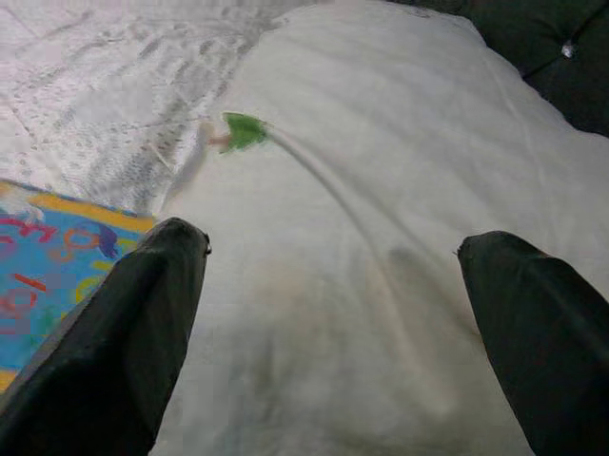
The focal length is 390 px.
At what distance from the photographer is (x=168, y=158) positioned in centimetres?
43.7

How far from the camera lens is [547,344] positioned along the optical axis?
0.07 m

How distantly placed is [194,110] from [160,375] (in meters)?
0.51

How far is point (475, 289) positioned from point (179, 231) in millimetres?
73

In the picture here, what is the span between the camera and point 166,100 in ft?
1.75

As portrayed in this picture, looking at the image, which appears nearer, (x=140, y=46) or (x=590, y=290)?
(x=590, y=290)

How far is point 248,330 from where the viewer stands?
0.18m

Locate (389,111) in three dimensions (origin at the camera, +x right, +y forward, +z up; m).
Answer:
(0.050, 0.228, 0.067)

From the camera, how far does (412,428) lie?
0.17 meters

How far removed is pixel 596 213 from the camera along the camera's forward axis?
188 mm

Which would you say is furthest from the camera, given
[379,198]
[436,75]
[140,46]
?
[140,46]

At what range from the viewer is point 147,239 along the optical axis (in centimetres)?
8.5

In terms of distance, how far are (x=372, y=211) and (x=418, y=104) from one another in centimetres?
9.0

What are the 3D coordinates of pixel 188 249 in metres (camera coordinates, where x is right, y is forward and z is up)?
(-0.026, 0.086, -0.005)

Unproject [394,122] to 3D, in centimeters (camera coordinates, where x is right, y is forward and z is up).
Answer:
(5.1, 22.1, 5.9)

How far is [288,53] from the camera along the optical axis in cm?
30.7

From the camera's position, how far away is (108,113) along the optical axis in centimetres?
47.9

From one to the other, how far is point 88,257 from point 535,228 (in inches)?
12.23

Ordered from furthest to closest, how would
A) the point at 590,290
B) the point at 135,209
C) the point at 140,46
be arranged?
the point at 140,46 > the point at 135,209 > the point at 590,290

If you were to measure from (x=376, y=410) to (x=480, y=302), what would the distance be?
0.10 meters

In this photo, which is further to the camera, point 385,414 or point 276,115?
point 276,115

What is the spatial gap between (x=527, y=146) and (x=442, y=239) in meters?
0.09

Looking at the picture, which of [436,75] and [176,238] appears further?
[436,75]
